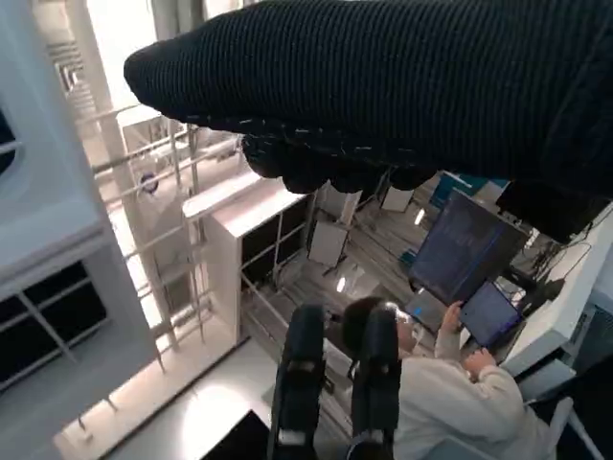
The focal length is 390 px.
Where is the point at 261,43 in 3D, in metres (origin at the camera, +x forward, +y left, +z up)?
(0.072, 0.008, 0.034)

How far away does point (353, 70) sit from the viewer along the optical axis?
66 millimetres

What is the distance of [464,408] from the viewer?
91.6cm

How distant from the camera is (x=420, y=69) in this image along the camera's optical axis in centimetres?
6.2

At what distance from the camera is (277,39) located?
7.0cm

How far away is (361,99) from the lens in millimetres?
67

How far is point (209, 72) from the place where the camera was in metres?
0.077

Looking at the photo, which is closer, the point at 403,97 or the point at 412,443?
the point at 403,97

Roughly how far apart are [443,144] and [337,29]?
1.05 inches

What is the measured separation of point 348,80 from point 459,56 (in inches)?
0.71

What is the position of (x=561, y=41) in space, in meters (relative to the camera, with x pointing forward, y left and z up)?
(0.052, -0.034, 0.025)

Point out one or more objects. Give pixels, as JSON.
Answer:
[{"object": "laptop", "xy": [489, 314]}]

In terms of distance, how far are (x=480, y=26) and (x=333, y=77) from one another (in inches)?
0.93

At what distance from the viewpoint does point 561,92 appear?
0.173 feet

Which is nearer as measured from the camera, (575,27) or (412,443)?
(575,27)

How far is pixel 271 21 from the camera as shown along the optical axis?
0.071 m
